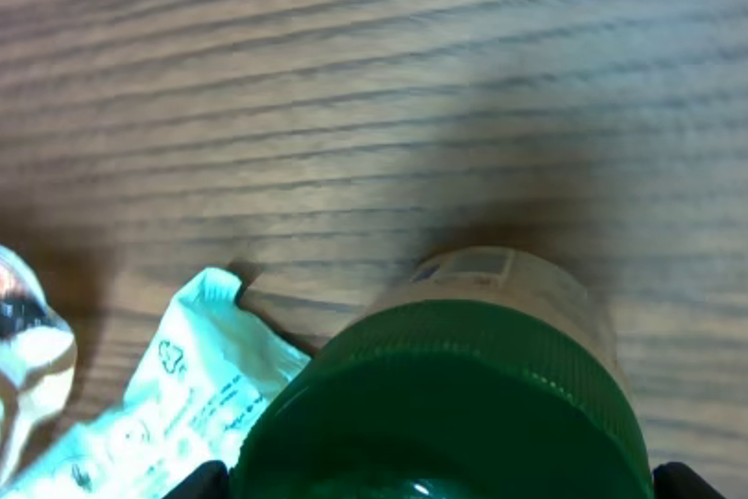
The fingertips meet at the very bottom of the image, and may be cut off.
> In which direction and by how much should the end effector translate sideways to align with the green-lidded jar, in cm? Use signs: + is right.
-0.2
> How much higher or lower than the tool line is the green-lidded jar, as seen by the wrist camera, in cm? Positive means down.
-1.2
